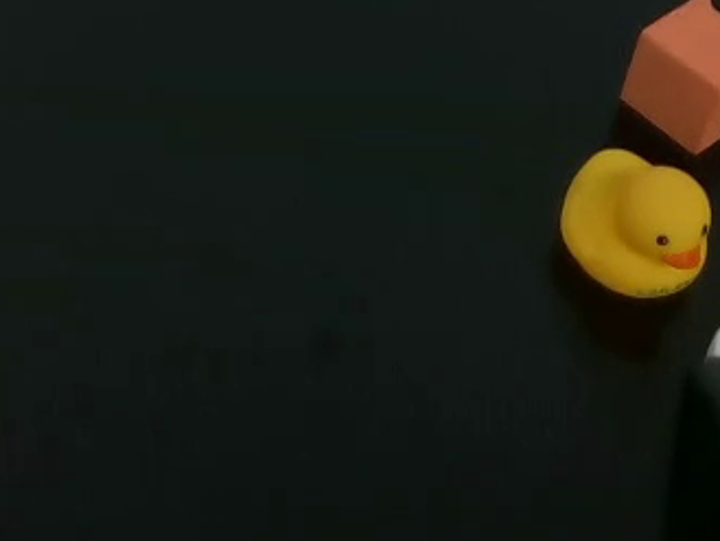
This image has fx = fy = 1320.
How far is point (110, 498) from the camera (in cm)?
40.0
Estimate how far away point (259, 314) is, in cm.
44.6
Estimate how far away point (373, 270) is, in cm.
45.9
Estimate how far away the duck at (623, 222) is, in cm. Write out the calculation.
Real span ≈ 4.9 cm
Edges: (563, 201), (706, 251)
Apparent span = √((706 − 563)² + (251 − 201)²) = 151 px
Distance = focal length × real span / apparent span = 1320 × 4.9 / 151 = 42.8 cm
